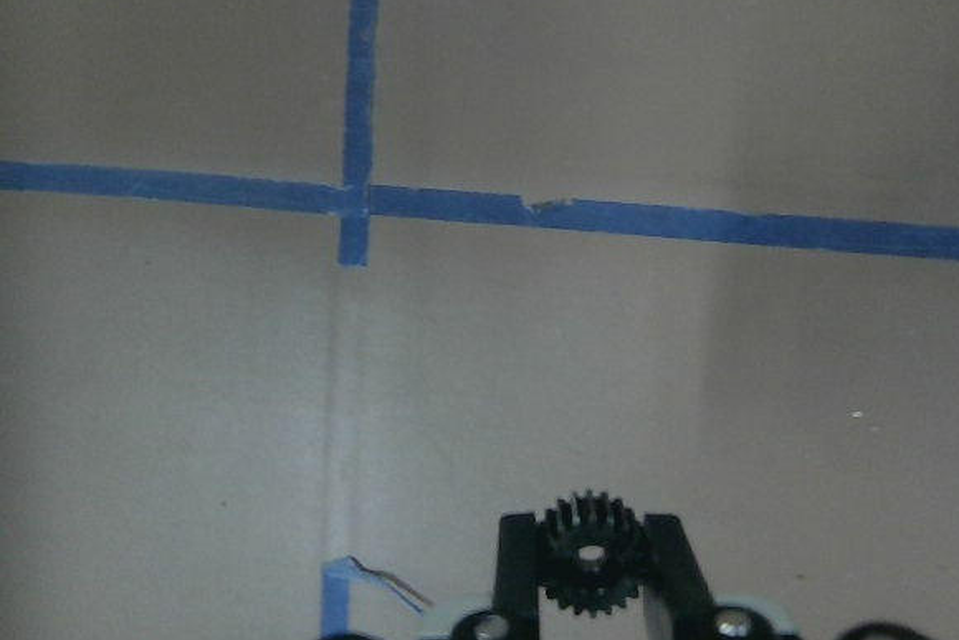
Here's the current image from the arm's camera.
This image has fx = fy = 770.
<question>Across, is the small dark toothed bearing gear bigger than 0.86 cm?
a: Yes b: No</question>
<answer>a: Yes</answer>
